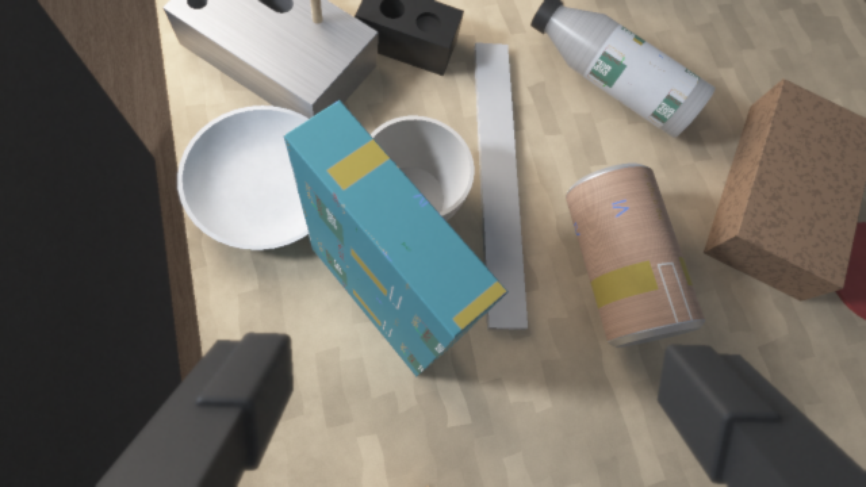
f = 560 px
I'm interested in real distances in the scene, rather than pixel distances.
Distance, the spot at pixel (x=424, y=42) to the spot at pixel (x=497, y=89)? 2.9 inches.
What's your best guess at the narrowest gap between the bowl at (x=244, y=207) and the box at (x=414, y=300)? 0.2 inches.
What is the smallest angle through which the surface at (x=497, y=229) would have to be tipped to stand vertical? 90 deg.
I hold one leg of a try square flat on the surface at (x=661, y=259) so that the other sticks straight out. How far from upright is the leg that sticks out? 3 deg.
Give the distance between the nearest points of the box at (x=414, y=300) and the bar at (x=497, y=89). 1.2 inches.
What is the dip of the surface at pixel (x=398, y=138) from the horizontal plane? 82 deg.
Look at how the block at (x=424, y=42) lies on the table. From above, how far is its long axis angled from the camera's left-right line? 18 deg.
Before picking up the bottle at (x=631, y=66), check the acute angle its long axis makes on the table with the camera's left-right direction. 36 deg.
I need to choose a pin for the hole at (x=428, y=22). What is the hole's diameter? 0.8 inches.
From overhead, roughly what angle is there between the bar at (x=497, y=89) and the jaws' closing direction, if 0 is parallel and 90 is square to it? 88 deg.
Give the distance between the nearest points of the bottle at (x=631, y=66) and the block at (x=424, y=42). 2.4 inches.
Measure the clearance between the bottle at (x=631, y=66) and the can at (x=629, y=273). 2.5 inches.
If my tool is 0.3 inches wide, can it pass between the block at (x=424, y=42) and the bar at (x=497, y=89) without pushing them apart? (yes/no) Yes.
